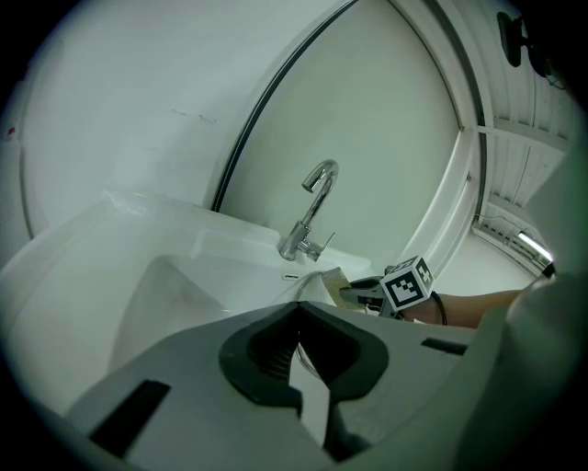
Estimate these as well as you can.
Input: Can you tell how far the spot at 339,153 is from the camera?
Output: About 20.0 inches from the camera.
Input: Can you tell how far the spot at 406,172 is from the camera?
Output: About 27.9 inches from the camera.
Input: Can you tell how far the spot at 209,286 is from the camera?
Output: About 10.2 inches from the camera.
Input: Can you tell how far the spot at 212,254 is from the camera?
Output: About 9.9 inches from the camera.
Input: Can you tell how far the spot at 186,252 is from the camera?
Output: About 8.8 inches from the camera.
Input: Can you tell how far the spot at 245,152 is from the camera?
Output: About 15.6 inches from the camera.
